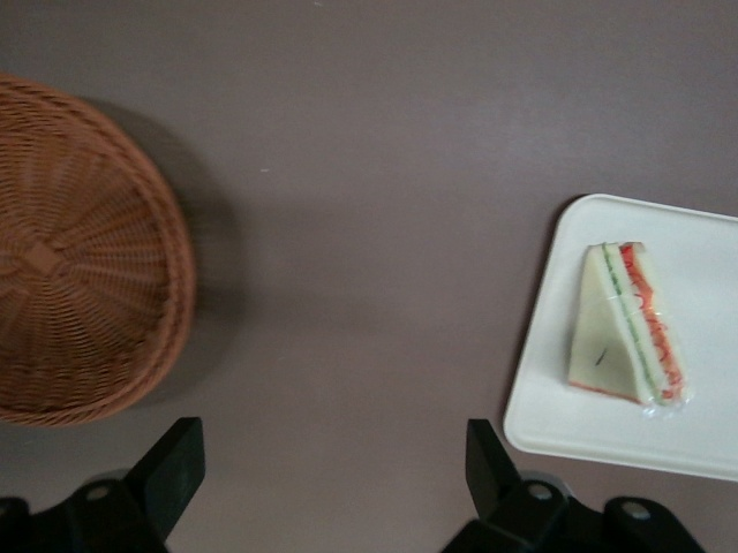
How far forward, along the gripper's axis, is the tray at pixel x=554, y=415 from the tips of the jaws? 27.1 cm
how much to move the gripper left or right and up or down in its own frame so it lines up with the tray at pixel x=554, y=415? right 19.9 cm and down 13.0 cm
